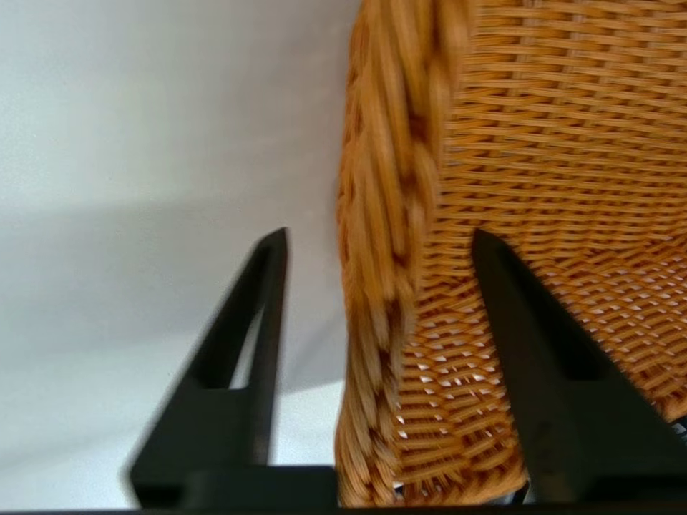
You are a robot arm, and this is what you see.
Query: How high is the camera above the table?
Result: The camera is at 6.3 inches.
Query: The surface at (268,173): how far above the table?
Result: It's 0.0 inches up.
